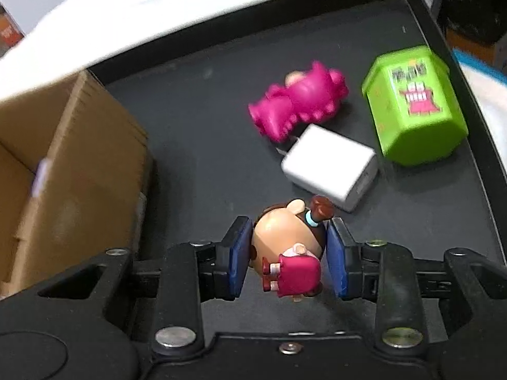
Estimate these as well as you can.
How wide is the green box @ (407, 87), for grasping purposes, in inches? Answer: 1.9 in.
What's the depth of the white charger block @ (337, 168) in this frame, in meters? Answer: 0.214 m.
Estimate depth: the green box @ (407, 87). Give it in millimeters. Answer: 199 mm.
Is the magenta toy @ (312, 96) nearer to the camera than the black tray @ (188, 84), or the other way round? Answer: The magenta toy.
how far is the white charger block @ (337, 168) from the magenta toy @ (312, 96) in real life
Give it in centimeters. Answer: 5.1 cm.
